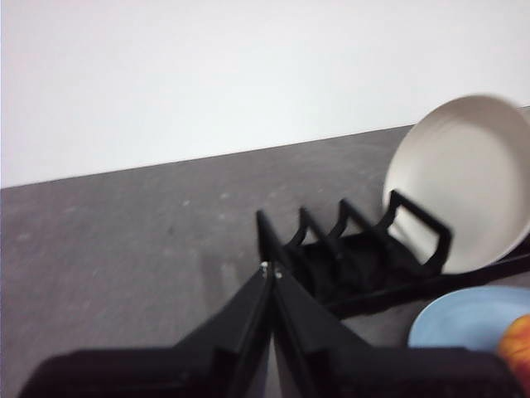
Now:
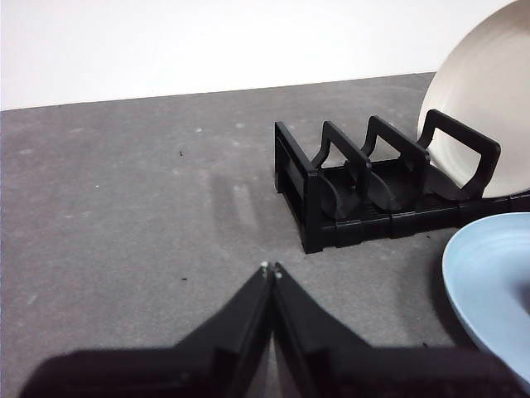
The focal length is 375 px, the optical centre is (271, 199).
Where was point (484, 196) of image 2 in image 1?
[444, 272]
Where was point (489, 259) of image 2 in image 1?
[450, 333]
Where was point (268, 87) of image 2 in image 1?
[249, 150]
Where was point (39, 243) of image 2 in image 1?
[44, 339]
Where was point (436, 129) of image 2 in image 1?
[400, 205]
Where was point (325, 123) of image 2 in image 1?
[301, 209]
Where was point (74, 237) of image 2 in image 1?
[76, 331]
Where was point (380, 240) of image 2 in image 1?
[356, 317]
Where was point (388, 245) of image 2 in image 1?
[363, 323]
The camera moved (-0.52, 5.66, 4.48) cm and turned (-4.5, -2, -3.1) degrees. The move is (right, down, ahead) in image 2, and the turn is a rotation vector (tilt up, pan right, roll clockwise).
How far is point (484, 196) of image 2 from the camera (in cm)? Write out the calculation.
Same point in image 1: (444, 272)
Lens distortion: small
Corrected for the turn = (444, 272) rotated by (4.5, 2, 3.1) degrees = (454, 252)
Shift in y = 252 - 196 = 56 px
Pixels from centre = 252 - 199 = 53 px
Depth = (focal length × move down - pixels from centre × move ahead) / shift = (375 × 5.66 - 53 × 4.48) / 56 = (2122.5 - 237.44) / 56 = 1885.06 / 56 = 33.7 cm
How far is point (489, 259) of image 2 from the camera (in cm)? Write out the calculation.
Same point in image 1: (450, 333)
Lens distortion: small
Corrected for the turn = (450, 333) rotated by (4.5, 2, 3.1) degrees = (455, 312)
Shift in y = 312 - 259 = 53 px
Pixels from centre = 312 - 199 = 113 px
Depth = (focal length × move down - pixels from centre × move ahead) / shift = (375 × 5.66 - 113 × 4.48) / 53 = (2122.5 - 506.24) / 53 = 1616.26 / 53 = 30.5 cm
